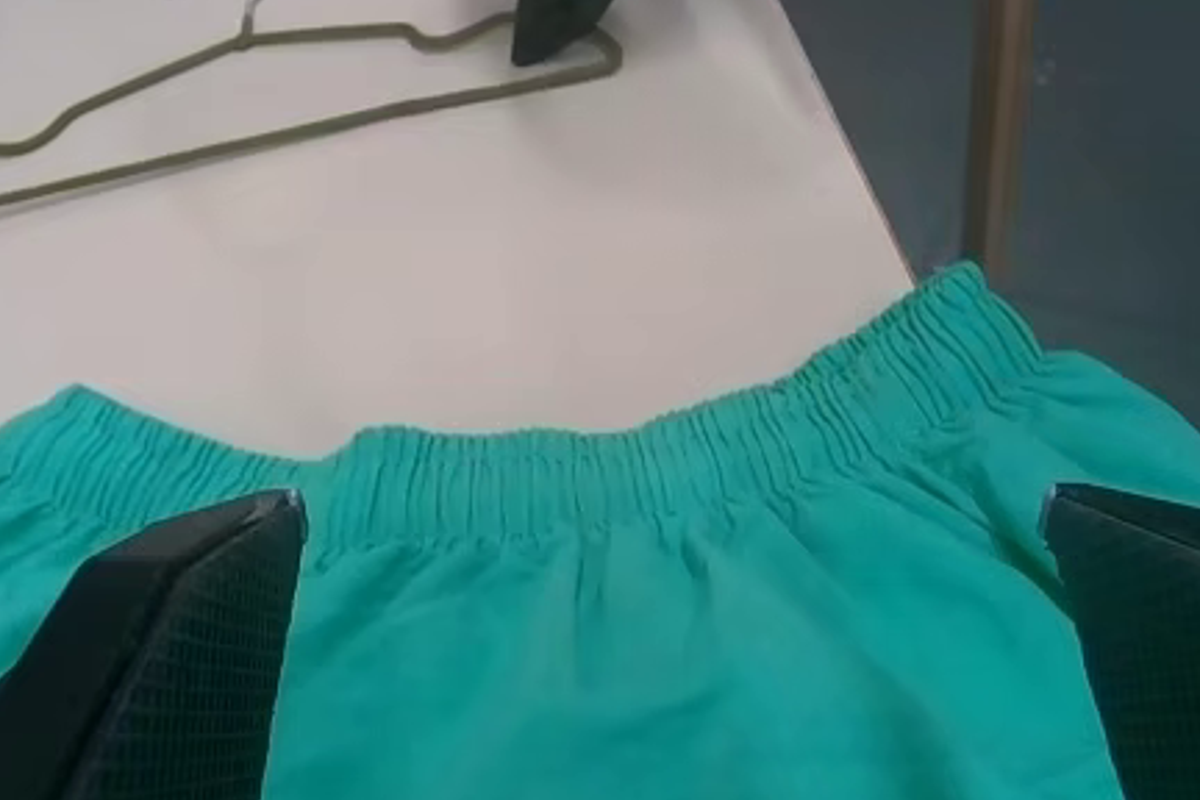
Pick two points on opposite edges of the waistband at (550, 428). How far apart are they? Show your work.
Actual span ≈ 20.8 cm
Edge pixels: (47, 499), (1041, 360)
Apparent span = √((1041 - 47)² + (499 - 360)²) = 1004 px
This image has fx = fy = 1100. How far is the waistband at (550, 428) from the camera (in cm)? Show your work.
Distance from the camera = focal length · actual span / apparent span = 1100 · 20.8 / 1004 = 22.8 cm
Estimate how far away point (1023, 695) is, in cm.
17.3
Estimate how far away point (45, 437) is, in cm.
24.3
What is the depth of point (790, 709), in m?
0.169
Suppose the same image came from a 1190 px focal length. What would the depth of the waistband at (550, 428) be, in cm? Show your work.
Distance from the camera = focal length · actual span / apparent span = 1190 · 20.8 / 1004 = 24.7 cm
